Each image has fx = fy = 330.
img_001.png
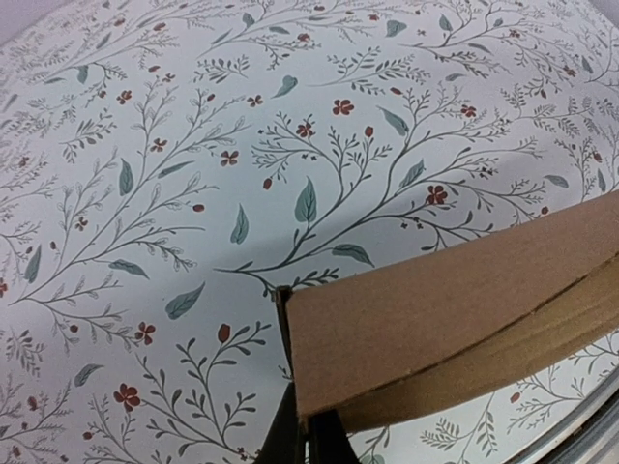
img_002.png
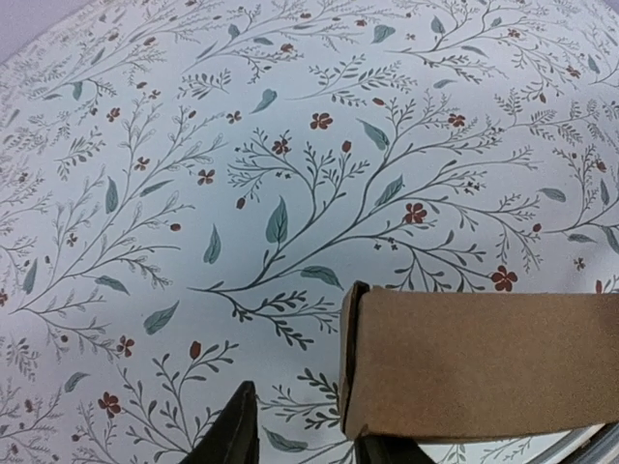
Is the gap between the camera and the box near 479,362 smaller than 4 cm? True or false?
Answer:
False.
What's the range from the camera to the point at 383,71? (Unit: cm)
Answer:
24.7 cm.
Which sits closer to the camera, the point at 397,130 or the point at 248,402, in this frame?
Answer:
The point at 248,402.
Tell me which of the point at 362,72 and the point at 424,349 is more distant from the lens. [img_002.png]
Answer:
The point at 362,72.
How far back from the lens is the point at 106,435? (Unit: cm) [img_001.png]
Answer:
16.3 cm.
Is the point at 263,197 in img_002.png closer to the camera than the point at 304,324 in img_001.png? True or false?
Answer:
False.
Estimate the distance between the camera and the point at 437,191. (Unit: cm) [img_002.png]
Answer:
20.8 cm.
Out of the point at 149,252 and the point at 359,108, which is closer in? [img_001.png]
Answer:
The point at 149,252.
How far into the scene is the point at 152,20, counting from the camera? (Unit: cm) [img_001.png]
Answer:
29.8 cm.
